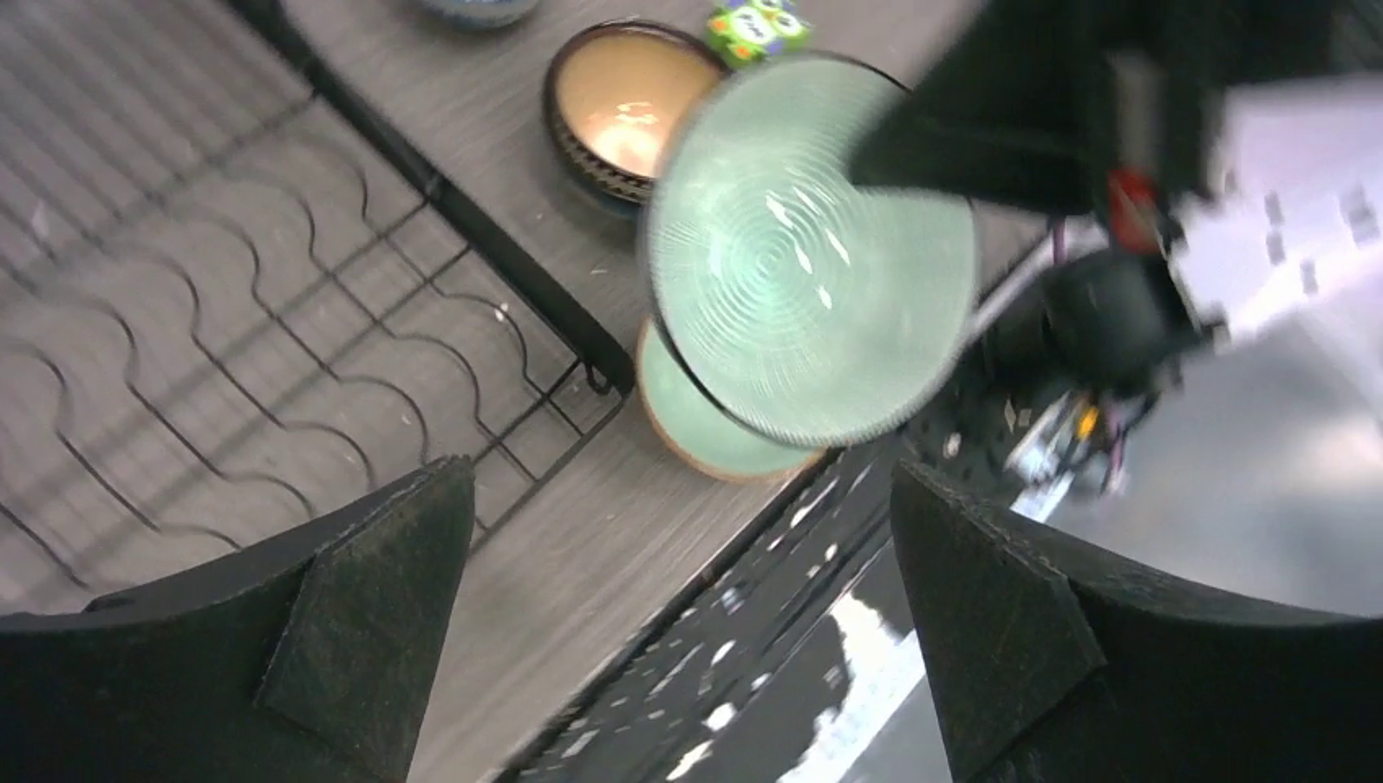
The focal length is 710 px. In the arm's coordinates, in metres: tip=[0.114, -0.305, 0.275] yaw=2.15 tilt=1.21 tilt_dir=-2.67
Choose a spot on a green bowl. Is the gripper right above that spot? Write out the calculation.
Green bowl: pixel (814, 273)
Where the gripper would land: (559, 573)
Offset right in the image ≈ 0.063 m
Offset up in the image ≈ 0.088 m
Image right, in the arm's axes = (cos(yaw), sin(yaw)) = (cos(2.15), sin(2.15)) = (-0.547, 0.837)
Image up, in the arm's axes = (-sin(yaw), cos(yaw)) = (-0.837, -0.547)
Move = offset right × image right + offset up × image up = 0.063 × (-0.547, 0.837) + 0.088 × (-0.837, -0.547) = (-0.108, 0.005) m
Target = tip + move = (0.114, -0.305) + (-0.108, 0.005) = (0.006, -0.300) m
Length of the move = √((-0.108)² + 0.005²) = 0.108 m
Lined up (within 0.02 m)? 0.108 ≥ 0.02, so no
